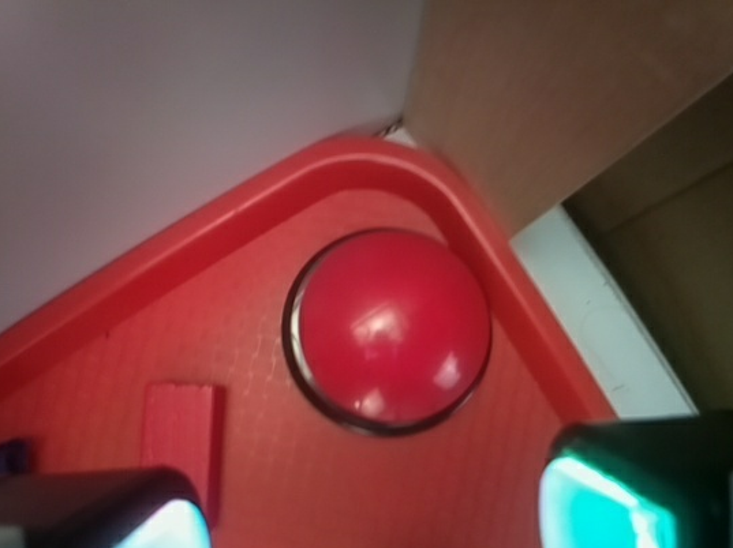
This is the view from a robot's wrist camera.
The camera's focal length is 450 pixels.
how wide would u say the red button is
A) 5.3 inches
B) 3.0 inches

B

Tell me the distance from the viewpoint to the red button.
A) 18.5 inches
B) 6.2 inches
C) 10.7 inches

B

